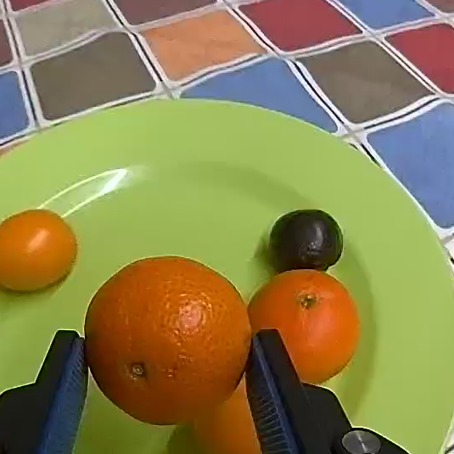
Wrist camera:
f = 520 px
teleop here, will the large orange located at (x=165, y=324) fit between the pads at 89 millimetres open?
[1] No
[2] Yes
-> 2
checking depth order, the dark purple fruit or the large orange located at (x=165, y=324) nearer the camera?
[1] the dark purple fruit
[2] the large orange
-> 2
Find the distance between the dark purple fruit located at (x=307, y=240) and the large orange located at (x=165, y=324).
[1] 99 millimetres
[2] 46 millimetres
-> 1
